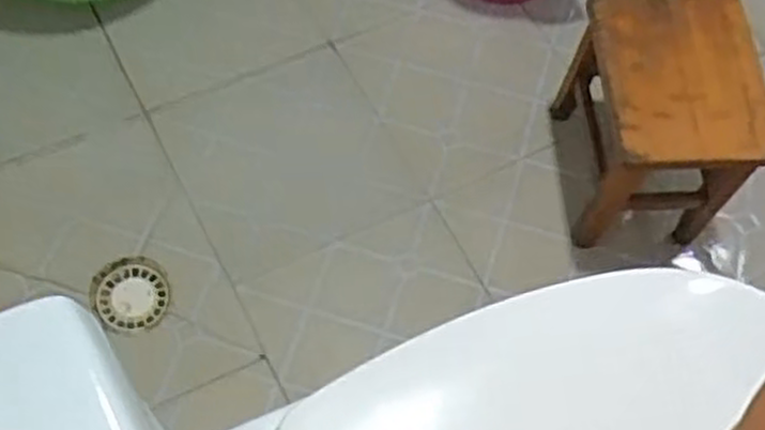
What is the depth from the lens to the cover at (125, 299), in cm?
107.2
